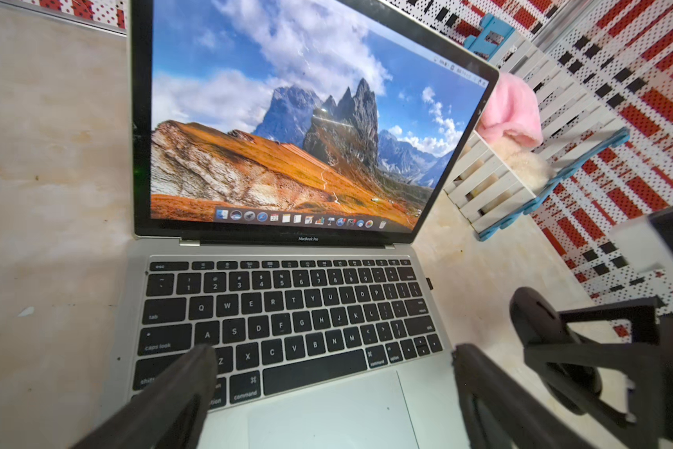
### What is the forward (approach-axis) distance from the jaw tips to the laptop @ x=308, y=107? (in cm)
roughly 16 centimetres

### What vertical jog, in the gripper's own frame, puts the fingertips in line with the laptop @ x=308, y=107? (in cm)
6 centimetres up

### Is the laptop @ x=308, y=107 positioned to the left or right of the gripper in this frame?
left

